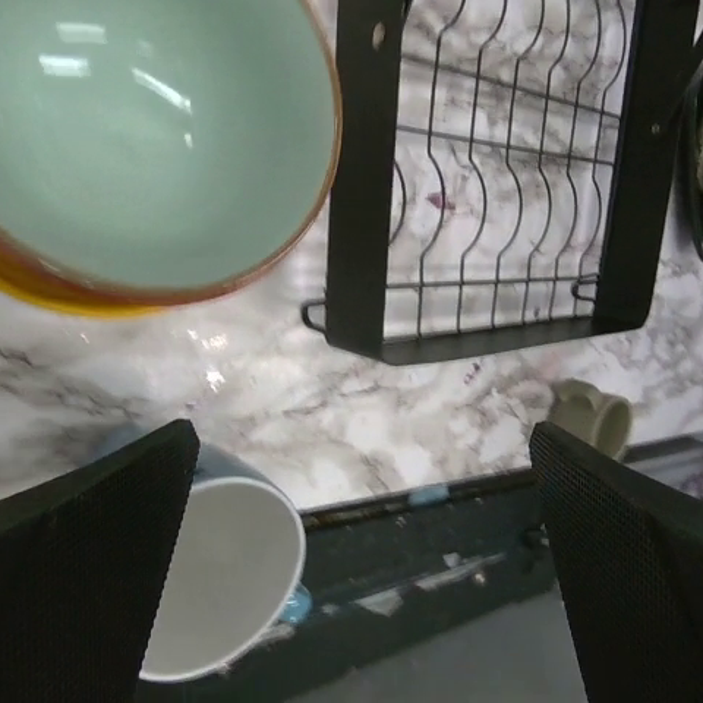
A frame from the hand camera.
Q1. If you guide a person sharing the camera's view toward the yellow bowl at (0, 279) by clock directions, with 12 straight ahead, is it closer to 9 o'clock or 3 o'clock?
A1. 9 o'clock

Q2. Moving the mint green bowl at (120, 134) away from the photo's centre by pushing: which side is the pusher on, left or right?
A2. right

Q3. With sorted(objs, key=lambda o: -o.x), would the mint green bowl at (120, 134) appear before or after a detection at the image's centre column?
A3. after

